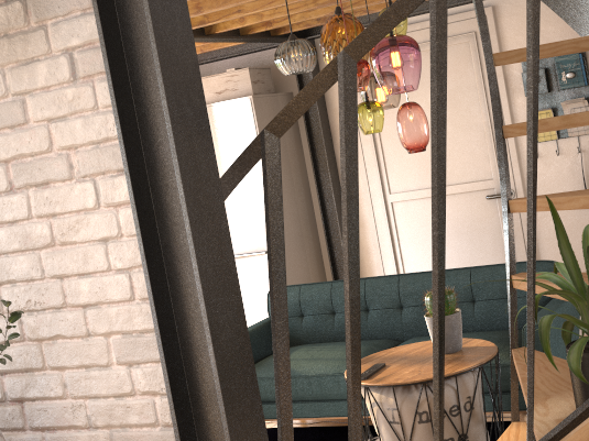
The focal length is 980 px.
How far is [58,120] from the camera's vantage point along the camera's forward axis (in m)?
2.23

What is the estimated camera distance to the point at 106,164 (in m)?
2.18

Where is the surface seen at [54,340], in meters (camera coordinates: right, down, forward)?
(-0.55, 0.28, 2.34)

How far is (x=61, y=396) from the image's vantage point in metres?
2.36

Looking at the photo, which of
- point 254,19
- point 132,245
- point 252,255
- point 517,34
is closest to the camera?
point 132,245

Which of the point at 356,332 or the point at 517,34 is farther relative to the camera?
the point at 517,34

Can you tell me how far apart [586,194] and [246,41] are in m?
4.12

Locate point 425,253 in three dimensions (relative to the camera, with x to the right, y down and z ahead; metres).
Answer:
(0.94, 0.24, 6.99)

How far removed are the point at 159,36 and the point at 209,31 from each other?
4.20 meters

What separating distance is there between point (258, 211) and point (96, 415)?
4.69 m

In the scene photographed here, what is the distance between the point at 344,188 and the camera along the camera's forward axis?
2.09 m

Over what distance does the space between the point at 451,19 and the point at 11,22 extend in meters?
4.76

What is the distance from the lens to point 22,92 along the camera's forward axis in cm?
227

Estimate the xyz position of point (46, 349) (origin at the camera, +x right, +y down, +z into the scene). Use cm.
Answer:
(-57, 30, 236)

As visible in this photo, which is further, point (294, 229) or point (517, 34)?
point (294, 229)

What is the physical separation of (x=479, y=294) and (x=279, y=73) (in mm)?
2813

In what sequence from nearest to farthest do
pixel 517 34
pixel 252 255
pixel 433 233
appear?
pixel 433 233 → pixel 517 34 → pixel 252 255

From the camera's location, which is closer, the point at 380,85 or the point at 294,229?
the point at 380,85

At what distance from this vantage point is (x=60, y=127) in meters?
2.23

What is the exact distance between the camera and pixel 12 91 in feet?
7.49

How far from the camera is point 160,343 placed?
81.1 inches

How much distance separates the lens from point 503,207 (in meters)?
2.98

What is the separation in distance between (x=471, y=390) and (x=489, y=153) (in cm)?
298
